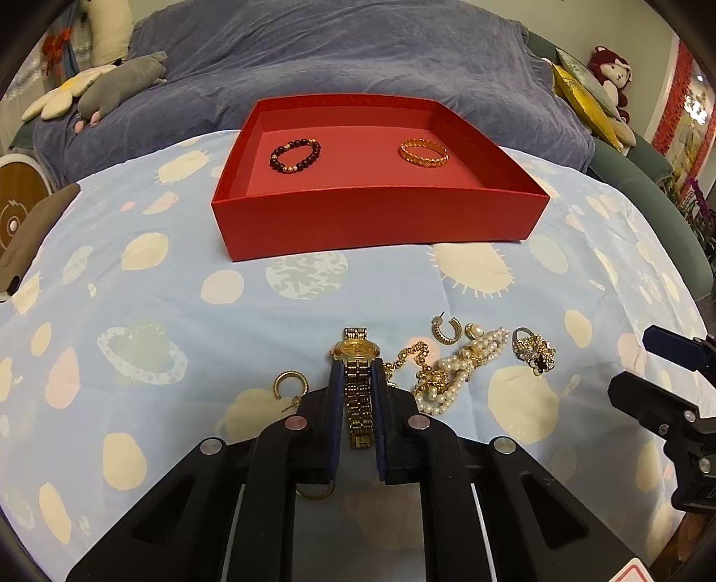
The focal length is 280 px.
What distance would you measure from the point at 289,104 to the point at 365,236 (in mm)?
242

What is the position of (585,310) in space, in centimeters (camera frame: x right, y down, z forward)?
(19.1, 0.8, 17.7)

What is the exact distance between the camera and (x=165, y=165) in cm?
24.3

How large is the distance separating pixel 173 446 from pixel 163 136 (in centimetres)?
86.0

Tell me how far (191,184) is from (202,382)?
204 millimetres

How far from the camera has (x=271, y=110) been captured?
0.27 m

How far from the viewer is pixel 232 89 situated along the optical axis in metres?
0.54

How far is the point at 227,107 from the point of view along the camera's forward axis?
1.829 ft

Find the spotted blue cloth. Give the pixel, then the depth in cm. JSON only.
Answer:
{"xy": [134, 314], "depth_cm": 13.8}

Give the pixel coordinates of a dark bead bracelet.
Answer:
(296, 156)

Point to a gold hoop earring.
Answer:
(289, 384)

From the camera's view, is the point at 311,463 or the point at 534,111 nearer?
the point at 311,463

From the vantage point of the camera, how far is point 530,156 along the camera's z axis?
1.186 feet

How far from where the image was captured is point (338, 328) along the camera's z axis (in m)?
0.15

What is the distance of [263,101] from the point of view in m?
0.26

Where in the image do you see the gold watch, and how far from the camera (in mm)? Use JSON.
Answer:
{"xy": [357, 358], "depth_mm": 133}

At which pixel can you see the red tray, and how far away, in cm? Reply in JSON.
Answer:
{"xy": [376, 224], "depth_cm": 17.1}

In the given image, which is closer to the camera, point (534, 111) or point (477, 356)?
point (477, 356)

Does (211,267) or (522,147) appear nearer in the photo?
(211,267)

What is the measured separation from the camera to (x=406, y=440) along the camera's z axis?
0.07 meters

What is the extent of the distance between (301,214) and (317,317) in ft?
0.20

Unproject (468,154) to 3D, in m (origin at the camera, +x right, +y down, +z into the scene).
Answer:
(0.123, -0.166, 0.266)
